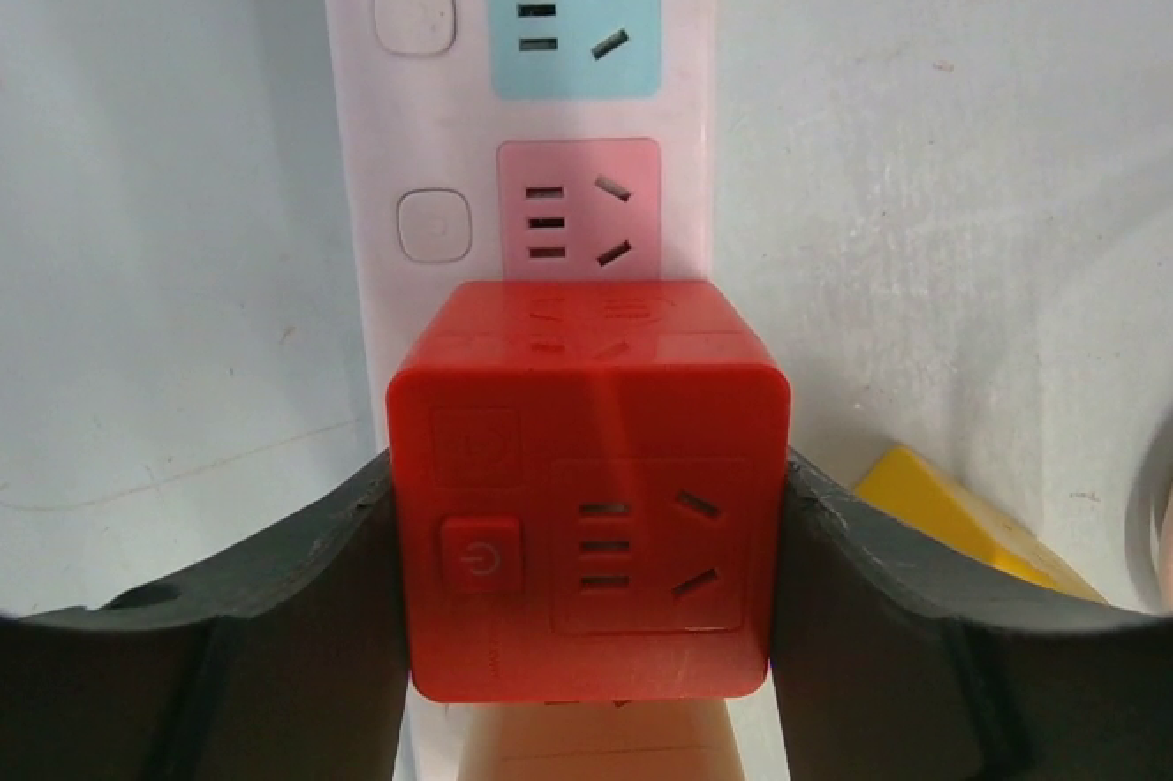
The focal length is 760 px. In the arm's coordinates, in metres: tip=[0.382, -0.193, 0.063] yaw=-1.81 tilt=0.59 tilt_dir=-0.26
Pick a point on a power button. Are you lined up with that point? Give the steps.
Power button: at (477, 538)
Where the gripper would land: (597, 455)
Error right in the image ≈ -0.018 m
Error up in the image ≈ 0.004 m
Image right, in the arm's axes = (cos(yaw), sin(yaw)) = (cos(-1.81), sin(-1.81)) = (-0.237, -0.972)
Image up, in the arm's axes = (-sin(yaw), cos(yaw)) = (0.972, -0.237)
Move = error right × image right + error up × image up = -0.018 × (-0.237, -0.972) + 0.004 × (0.972, -0.237) = (0.008, 0.017) m
Goal = tip + move = (0.382, -0.193) + (0.008, 0.017) = (0.390, -0.176) m
Length of the move = √(0.008² + 0.017²) = 0.019 m
Lined up (within 0.02 m)? 0.019 < 0.02, so yes
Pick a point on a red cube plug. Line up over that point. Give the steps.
Red cube plug: at (587, 396)
Where the gripper would land: (597, 455)
Error right in the image ≈ -0.002 m
Error up in the image ≈ 0.024 m
Image right, in the arm's axes = (cos(yaw), sin(yaw)) = (cos(-1.81), sin(-1.81)) = (-0.237, -0.972)
Image up, in the arm's axes = (-sin(yaw), cos(yaw)) = (0.972, -0.237)
Move = error right × image right + error up × image up = -0.002 × (-0.237, -0.972) + 0.024 × (0.972, -0.237) = (0.024, -0.004) m
Goal = tip + move = (0.382, -0.193) + (0.024, -0.004) = (0.406, -0.197) m
Length of the move = √(0.024² + (-0.004)²) = 0.024 m
Already lined up (within 0.02 m)? 0.024 ≥ 0.02, so no
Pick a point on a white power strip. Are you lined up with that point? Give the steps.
White power strip: at (525, 39)
Where the gripper would land: (597, 455)
Error right in the image ≈ -0.014 m
Error up in the image ≈ 0.078 m
Image right, in the arm's axes = (cos(yaw), sin(yaw)) = (cos(-1.81), sin(-1.81)) = (-0.237, -0.972)
Image up, in the arm's axes = (-sin(yaw), cos(yaw)) = (0.972, -0.237)
Move = error right × image right + error up × image up = -0.014 × (-0.237, -0.972) + 0.078 × (0.972, -0.237) = (0.079, -0.005) m
Goal = tip + move = (0.382, -0.193) + (0.079, -0.005) = (0.461, -0.198) m
Length of the move = √(0.079² + (-0.005)²) = 0.079 m
Lined up (within 0.02 m)? 0.079 ≥ 0.02, so no
